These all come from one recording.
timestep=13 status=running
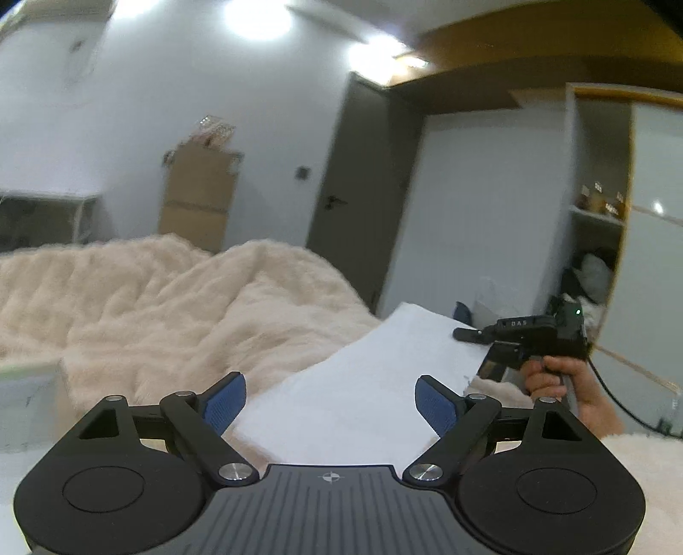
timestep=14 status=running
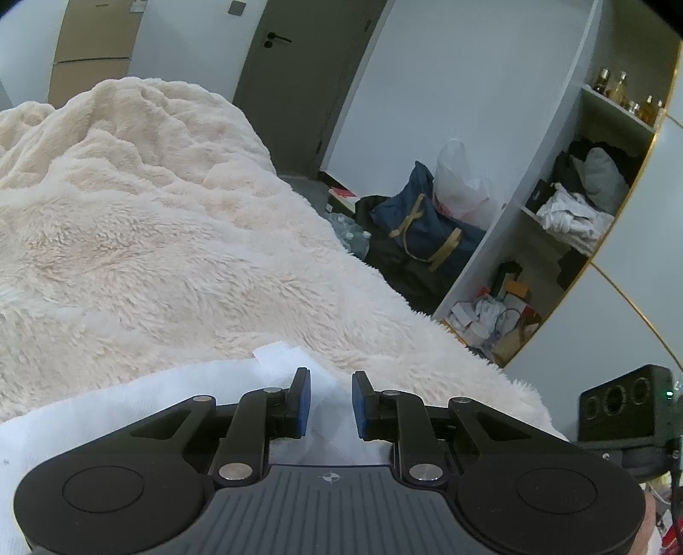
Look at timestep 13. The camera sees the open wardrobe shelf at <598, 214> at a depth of 4 feet.
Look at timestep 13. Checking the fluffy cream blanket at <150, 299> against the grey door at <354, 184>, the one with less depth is the fluffy cream blanket.
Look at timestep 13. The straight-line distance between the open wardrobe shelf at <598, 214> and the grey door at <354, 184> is 6 feet.
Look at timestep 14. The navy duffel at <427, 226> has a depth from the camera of 4 feet.
